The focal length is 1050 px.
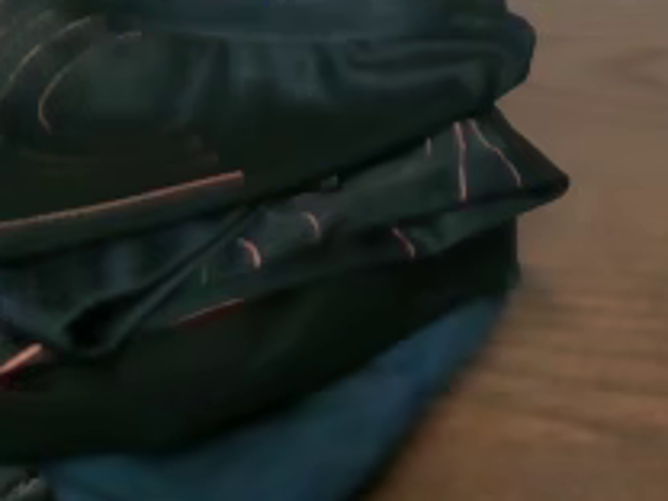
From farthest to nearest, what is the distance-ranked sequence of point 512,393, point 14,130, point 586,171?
point 586,171
point 512,393
point 14,130

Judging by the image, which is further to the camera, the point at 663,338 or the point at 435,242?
the point at 663,338

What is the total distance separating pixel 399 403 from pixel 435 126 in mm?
75

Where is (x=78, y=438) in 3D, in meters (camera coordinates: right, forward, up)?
(-0.055, 0.256, -0.041)

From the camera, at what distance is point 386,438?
11.26 inches

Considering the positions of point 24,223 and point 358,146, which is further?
point 358,146

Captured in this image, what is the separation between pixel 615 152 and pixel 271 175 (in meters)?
0.230

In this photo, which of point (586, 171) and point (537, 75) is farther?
point (537, 75)

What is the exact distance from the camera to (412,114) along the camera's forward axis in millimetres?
283

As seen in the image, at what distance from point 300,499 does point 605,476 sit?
9.6 centimetres

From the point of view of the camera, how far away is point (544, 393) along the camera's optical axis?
33.5 cm

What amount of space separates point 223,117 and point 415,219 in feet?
0.185

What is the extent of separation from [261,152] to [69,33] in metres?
0.071

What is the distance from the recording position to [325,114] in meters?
0.280

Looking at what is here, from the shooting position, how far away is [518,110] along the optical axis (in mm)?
480

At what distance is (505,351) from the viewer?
354mm

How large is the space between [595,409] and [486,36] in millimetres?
123

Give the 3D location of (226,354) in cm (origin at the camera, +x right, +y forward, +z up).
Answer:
(-2.3, 25.6, -2.4)

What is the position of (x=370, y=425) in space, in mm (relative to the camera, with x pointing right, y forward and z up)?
(11, 283, -46)

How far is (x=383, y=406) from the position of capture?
0.287 meters

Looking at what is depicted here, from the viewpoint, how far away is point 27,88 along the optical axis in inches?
11.06

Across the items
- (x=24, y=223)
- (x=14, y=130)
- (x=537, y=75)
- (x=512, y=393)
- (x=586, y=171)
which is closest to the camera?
(x=24, y=223)

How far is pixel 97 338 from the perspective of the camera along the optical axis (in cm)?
23.7
